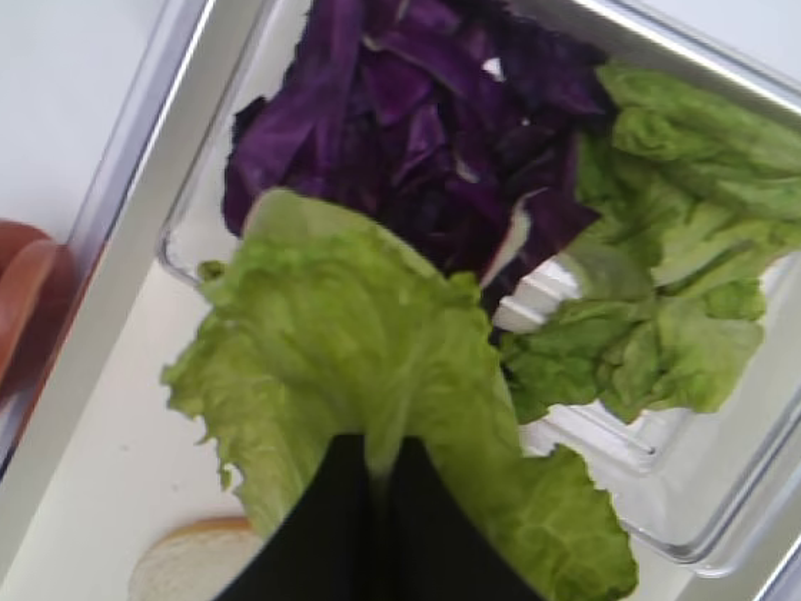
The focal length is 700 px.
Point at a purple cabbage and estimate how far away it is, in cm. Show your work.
Location: (391, 123)
Opposite edges: (283, 82), (574, 168)
Size in pixels = sqrt((574 - 283)^2 + (168 - 82)^2) = 303 px
Physical size: about 9.9 cm
Distance from the camera = focal length * physical size / size in pixels = 700 * 9.9 / 303 = 22.9 cm
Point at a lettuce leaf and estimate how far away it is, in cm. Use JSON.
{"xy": [333, 334], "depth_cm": 11.5}
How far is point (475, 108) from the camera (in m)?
0.22
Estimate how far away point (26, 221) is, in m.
0.28
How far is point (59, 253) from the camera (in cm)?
24.3
